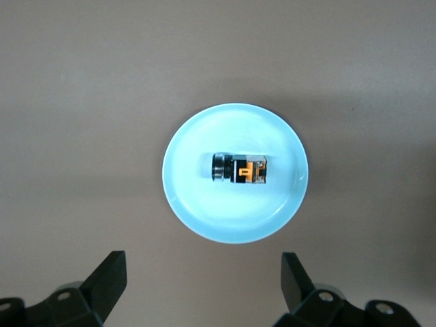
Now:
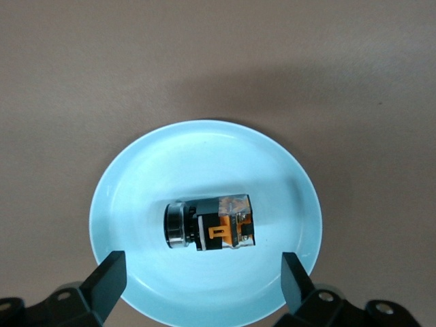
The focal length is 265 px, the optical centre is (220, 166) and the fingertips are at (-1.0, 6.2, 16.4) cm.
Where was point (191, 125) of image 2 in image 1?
[235, 106]
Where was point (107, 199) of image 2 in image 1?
[176, 146]
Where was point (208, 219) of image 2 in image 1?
[240, 163]
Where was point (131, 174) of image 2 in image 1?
[193, 132]
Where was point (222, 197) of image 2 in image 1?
[248, 155]
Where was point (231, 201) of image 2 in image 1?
[254, 157]
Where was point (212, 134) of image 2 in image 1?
[247, 114]
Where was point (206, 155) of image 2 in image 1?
[241, 126]
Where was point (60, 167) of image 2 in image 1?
[148, 122]
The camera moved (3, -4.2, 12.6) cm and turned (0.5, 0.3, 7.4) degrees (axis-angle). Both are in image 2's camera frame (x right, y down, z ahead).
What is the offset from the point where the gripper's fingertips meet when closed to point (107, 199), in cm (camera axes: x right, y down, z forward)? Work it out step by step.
In image 1: (176, 146)
Lens distortion: small
With the camera's turn undone = (176, 146) rotated by (-0.5, -0.3, -7.4) degrees = (173, 154)
Parallax in x = 173 − 107 = 66 px
Pixels from centre = 173 − 220 = -47 px
Depth = (focal length × move right − pixels from centre × move ahead) ÷ parallax = (265 × 3 − (-47) × 12.6) ÷ 66 = (795 − (-592.2)) ÷ 66 = 1387.2 ÷ 66 = 21.0 cm
Right of the camera = (x − centre x) × depth ÷ focal length = (107 − 220) × 21.0 ÷ 265 = -9.0 cm
Down from the camera = (y − centre y) × depth ÷ focal length = (199 − 166) × 21.0 ÷ 265 = 2.6 cm
From the fingertips = (right, down, depth) − fingertips = (-9.0, 2.6, 21.0) − (-1.0, 6.2, 16.4) = (-8.0, -3.6, 4.6) cm
Between the fingers? no
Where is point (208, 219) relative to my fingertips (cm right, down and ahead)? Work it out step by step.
In image 1: (240, 163)
Lens distortion: small
With the camera's turn undone = (240, 163) rotated by (-0.5, -0.3, -7.4) degrees = (238, 163)
Parallax in y = 163 − 219 = -56 px
Pixels from centre = 163 − 166 = -3 px
Depth = (focal length × move down − pixels from centre × move ahead) ÷ parallax = (265 × (-4.2) − (-3) × 12.6) ÷ (-56) = (-1113 − (-37.8)) ÷ (-56) = -1075.2 ÷ (-56) = 19.2 cm
Right of the camera = (x − centre x) × depth ÷ focal length = (208 − 220) × 19.2 ÷ 265 = -0.9 cm
Down from the camera = (y − centre y) × depth ÷ focal length = (219 − 166) × 19.2 ÷ 265 = 3.8 cm
From the fingertips = (right, down, depth) − fingertips = (-0.9, 3.8, 19.2) − (-1.0, 6.2, 16.4) = (0.1, -2.4, 2.8) cm
Between the fingers? no
